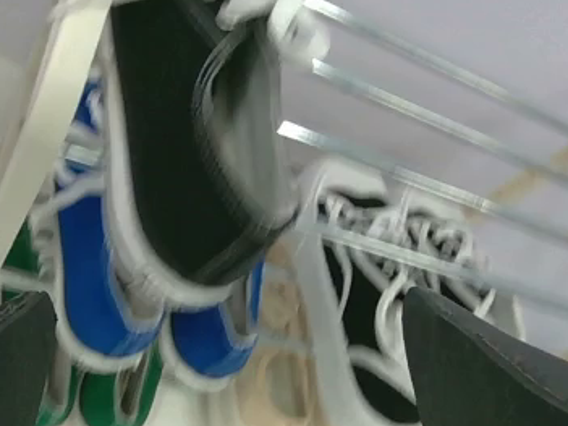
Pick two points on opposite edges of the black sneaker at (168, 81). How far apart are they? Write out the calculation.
Actual size ≈ 7.6 cm
Opposite edges: (109, 83), (279, 79)
Size in pixels = √((279 − 109)² + (83 − 79)²) = 170 px
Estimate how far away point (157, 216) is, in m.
0.242
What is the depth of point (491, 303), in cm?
50.8
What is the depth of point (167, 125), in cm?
24.6
